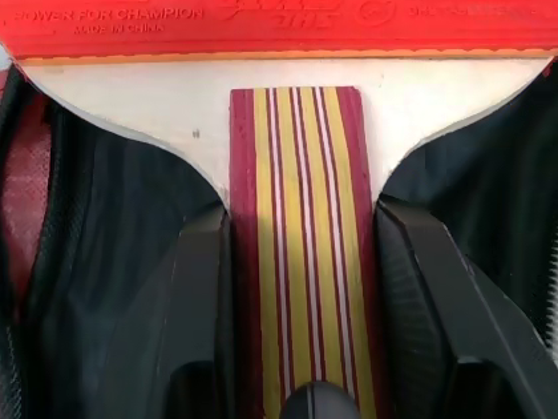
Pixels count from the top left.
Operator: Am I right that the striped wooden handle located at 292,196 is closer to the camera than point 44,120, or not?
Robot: yes
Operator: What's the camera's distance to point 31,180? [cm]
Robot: 14.6 cm
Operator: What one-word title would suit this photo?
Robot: Paddle
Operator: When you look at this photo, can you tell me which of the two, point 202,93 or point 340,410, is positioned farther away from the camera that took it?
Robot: point 202,93
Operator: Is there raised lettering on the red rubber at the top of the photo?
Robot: Yes, there is.
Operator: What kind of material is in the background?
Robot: Dark fabric with zippers
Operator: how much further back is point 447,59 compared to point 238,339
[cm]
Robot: 2.4 cm
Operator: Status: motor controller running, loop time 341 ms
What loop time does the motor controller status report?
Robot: The motor controller reports a loop time of 341 ms.
